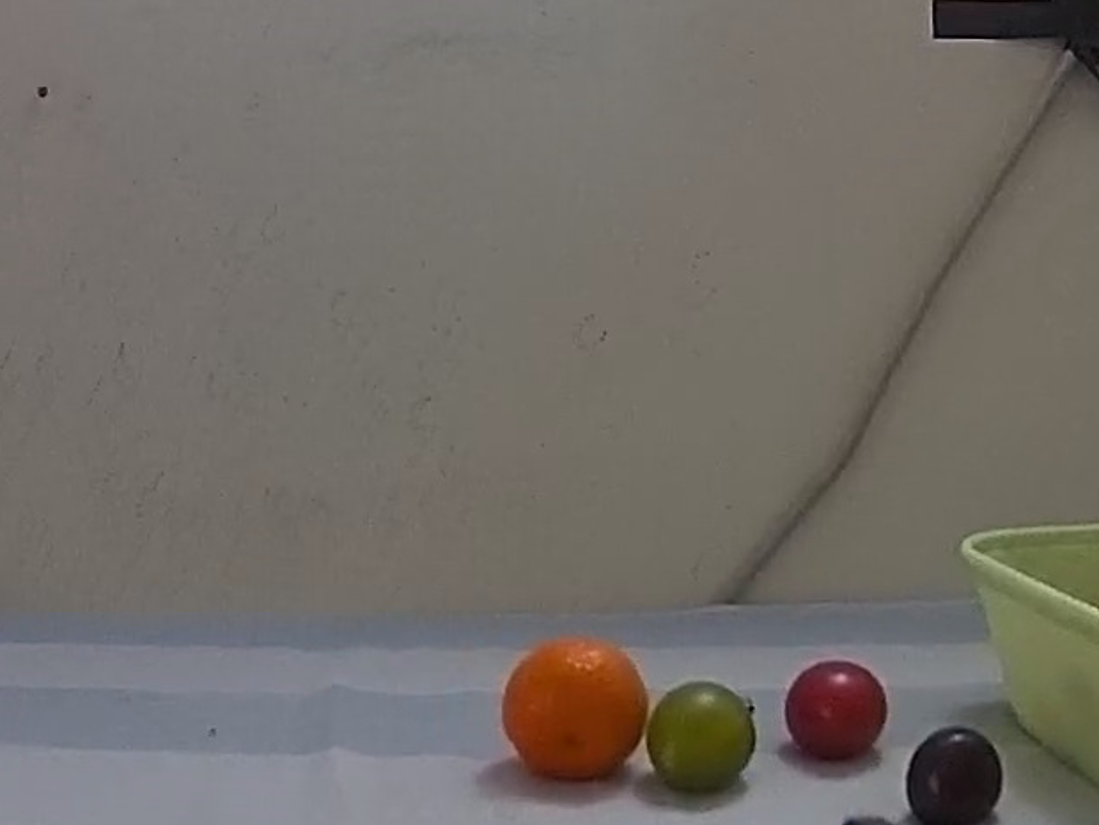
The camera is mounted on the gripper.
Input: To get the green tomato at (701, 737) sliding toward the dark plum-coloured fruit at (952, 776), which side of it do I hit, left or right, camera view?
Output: left
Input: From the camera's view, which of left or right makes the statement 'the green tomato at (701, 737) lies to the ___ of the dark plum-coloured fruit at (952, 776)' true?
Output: left
